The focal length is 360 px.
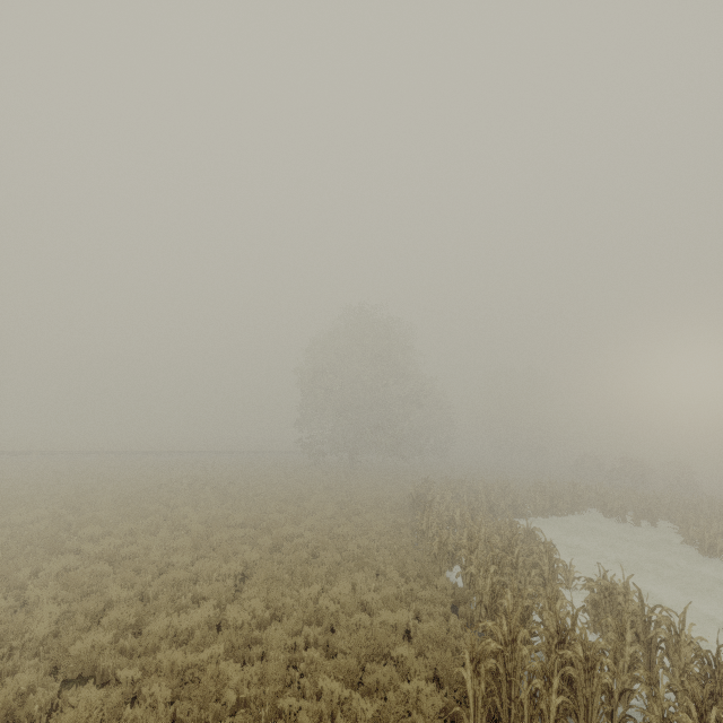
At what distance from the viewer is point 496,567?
9305 millimetres

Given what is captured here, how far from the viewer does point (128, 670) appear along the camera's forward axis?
6.27 meters

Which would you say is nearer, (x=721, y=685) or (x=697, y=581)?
(x=721, y=685)

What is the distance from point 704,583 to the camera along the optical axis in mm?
15172

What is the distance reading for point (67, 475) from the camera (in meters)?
23.4

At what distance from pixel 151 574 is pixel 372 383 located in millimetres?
27954

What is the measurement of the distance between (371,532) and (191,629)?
8.81 metres

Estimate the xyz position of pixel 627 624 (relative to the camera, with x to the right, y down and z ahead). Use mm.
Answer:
(5269, 5202, 7160)

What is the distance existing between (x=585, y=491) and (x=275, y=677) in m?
27.6

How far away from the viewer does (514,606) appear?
26.8ft

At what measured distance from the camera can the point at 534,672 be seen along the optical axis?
5.69 m

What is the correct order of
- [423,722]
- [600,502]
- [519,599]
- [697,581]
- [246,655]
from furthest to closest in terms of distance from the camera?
[600,502]
[697,581]
[519,599]
[246,655]
[423,722]

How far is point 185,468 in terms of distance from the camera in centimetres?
3097

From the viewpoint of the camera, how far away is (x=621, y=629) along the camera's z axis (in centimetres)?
710

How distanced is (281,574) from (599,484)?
27.6 metres

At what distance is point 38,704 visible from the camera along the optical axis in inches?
221

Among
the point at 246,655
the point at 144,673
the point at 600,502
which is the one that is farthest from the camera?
the point at 600,502

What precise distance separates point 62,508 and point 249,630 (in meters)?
14.0

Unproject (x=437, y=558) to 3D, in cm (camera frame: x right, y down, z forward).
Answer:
(245, 633, 1161)

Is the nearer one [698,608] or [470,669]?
[470,669]

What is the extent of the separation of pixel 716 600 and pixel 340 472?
2503 centimetres

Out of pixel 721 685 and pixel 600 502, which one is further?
pixel 600 502
